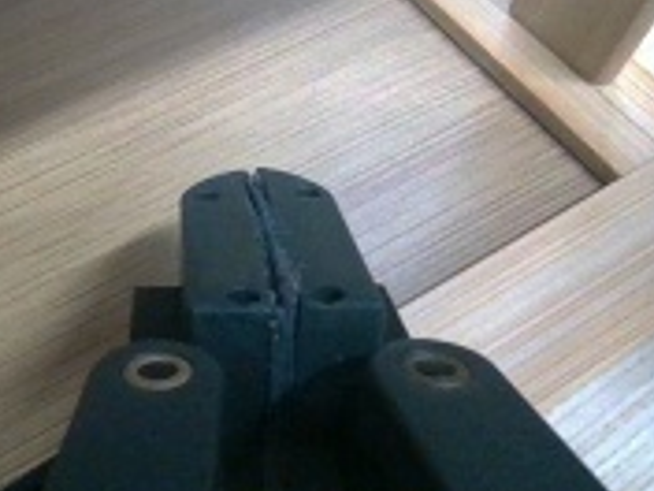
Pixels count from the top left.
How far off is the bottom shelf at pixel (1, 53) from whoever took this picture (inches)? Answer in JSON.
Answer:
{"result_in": 5.1}
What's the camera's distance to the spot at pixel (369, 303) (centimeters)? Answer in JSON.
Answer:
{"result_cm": 7.7}
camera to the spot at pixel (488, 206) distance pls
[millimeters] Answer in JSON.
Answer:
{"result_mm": 128}
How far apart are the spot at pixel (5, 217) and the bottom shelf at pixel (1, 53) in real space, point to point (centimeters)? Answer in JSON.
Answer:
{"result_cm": 3.3}
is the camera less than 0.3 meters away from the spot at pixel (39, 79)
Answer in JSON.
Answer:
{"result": true}
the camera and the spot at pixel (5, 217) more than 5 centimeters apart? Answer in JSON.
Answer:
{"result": true}
